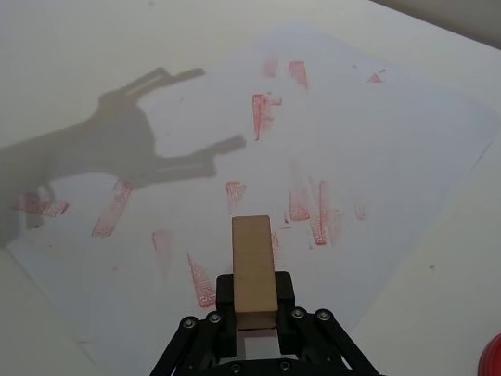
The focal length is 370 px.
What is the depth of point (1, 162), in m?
0.255
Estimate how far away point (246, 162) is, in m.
0.244
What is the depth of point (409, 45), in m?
0.311
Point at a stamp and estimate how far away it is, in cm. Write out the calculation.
Position in the image: (253, 263)
Endpoints: (249, 216), (257, 329)
Span in pixels = sqrt((257 - 249)^2 + (329 - 216)^2) = 113 px
Actual span ≈ 5.0 cm
Distance from the camera = focal length * actual span / span in pixels = 370 * 5.0 / 113 = 16.4 cm
